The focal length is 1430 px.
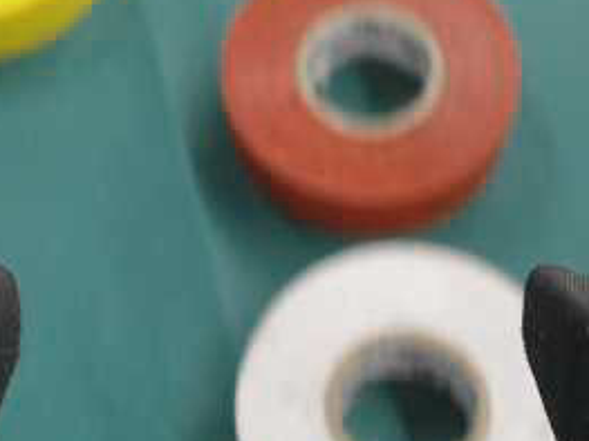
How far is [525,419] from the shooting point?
313mm

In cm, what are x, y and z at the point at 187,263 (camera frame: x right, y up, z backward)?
(-2.6, -1.0, -35.0)

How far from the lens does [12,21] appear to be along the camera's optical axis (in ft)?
1.204

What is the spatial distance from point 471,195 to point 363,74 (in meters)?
0.045

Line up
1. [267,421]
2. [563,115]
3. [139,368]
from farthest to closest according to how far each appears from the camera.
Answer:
[563,115] > [139,368] > [267,421]

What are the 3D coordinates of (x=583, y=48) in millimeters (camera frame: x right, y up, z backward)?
(77, 46, -382)

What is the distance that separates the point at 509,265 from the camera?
13.84 inches

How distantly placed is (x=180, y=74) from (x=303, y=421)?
109 mm

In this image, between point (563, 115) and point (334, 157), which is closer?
point (334, 157)

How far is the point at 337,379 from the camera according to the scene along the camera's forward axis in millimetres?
318

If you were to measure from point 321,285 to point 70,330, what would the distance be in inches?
2.47

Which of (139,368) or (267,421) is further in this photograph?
(139,368)

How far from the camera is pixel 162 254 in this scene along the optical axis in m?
0.351

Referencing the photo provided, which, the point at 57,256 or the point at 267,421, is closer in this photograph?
the point at 267,421

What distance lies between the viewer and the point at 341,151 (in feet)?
1.130

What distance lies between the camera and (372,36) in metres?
0.369

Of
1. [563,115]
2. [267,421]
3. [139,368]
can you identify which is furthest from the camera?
[563,115]

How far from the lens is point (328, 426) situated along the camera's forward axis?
0.312m

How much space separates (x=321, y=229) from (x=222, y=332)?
0.036 m

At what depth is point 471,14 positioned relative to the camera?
363 millimetres

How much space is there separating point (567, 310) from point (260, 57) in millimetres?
218

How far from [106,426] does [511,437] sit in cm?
9.3

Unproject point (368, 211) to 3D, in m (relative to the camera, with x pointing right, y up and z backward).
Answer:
(0.018, 0.002, -0.342)
